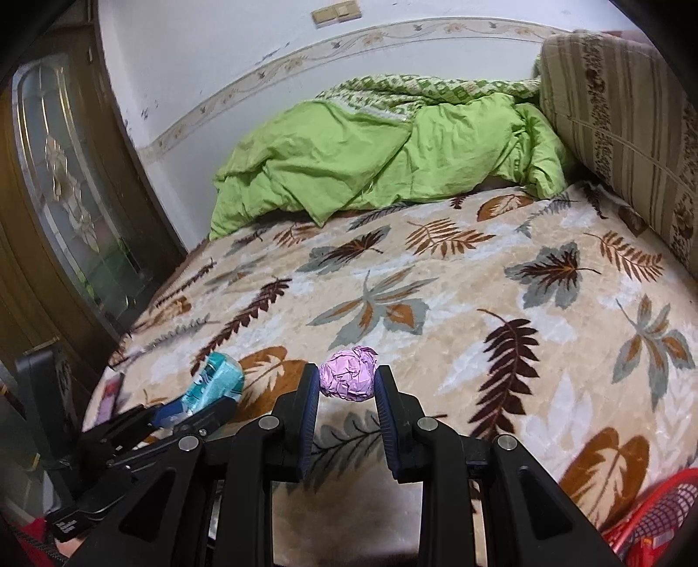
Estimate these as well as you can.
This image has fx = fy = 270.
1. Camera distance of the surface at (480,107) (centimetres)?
48.7 centimetres.
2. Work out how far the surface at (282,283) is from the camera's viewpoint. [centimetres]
46.5 centimetres.
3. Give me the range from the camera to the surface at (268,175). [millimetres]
626 millimetres.
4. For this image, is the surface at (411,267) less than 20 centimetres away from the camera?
No.
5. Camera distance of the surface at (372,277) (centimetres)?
40.4 centimetres.
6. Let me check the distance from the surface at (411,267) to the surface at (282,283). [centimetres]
22.3 centimetres.
